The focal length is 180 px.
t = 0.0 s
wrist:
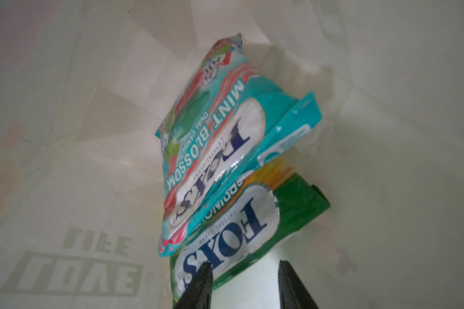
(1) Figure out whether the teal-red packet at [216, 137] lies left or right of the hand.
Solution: left
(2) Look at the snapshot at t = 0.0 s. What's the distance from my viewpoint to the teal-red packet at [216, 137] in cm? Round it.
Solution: 11 centimetres
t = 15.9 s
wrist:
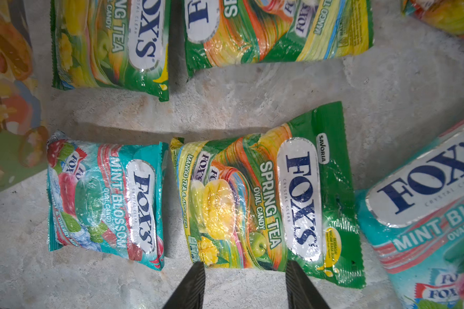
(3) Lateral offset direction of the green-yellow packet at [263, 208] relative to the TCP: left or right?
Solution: right
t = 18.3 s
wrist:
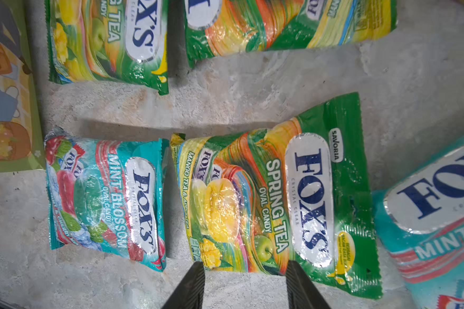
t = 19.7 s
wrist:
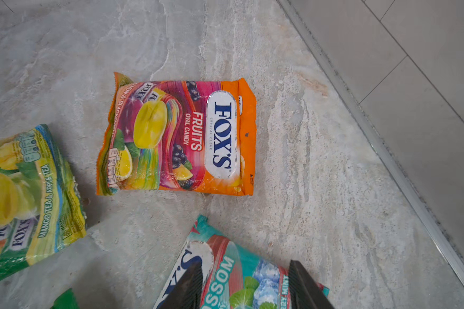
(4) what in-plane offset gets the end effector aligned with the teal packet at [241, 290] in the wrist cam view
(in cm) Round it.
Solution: 0 centimetres left, 7 centimetres down
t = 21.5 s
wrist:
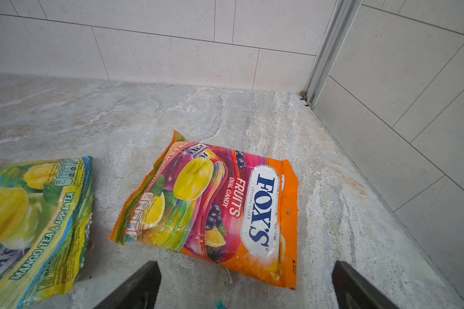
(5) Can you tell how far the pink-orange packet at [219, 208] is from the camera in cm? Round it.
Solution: 16 centimetres
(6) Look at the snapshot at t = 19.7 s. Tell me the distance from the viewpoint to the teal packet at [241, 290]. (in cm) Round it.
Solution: 16 centimetres
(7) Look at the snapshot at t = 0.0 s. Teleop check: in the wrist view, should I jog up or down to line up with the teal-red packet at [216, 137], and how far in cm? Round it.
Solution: 6 centimetres up
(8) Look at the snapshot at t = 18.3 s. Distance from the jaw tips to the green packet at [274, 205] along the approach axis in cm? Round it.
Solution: 5 centimetres
